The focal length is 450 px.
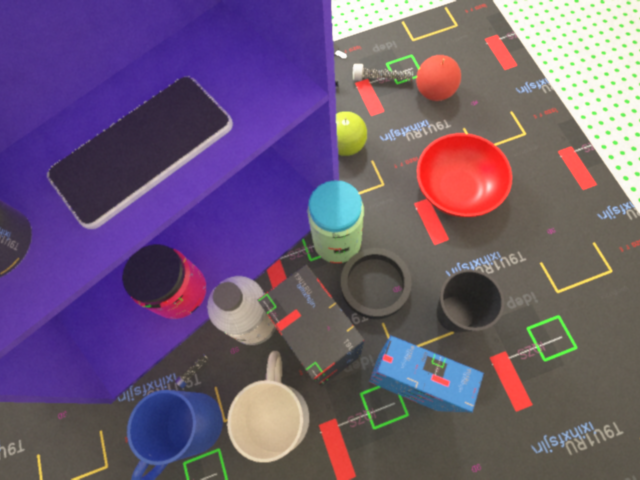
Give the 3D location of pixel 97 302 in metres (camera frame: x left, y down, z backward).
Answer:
(0.309, 0.087, -0.628)

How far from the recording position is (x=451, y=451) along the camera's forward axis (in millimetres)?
545

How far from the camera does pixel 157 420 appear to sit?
0.541m

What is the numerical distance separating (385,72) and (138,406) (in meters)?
0.589

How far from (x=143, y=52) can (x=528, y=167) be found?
0.541 metres

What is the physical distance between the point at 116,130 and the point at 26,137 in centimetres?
9.0

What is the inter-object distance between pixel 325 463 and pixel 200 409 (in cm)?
17.0

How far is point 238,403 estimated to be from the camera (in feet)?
1.685

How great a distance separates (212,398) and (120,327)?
16.1 cm

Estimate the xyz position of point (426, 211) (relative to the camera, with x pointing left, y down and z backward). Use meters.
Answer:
(-0.155, -0.041, -0.656)

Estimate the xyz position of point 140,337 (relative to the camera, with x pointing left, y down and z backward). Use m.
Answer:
(0.241, 0.131, -0.607)

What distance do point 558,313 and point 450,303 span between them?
0.141 meters

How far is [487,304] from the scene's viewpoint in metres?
0.556

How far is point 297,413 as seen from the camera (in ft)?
1.859

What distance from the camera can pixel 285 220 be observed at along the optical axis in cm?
65.5

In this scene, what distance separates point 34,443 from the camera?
577mm

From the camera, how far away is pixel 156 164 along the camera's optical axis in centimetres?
39.1

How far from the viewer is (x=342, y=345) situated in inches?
17.51
